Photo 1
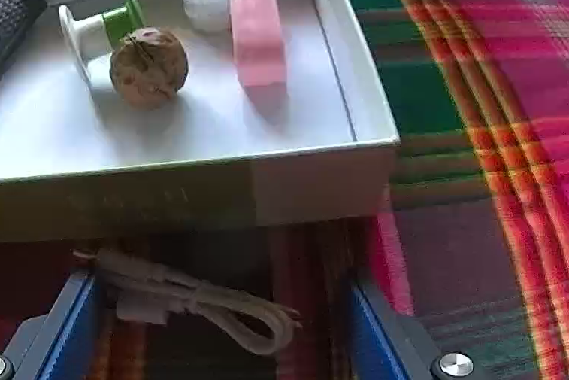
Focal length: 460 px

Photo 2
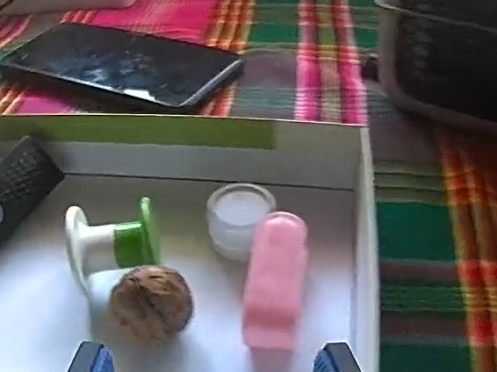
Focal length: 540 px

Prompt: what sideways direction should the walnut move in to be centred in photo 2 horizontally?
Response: right

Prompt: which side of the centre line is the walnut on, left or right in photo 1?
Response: left

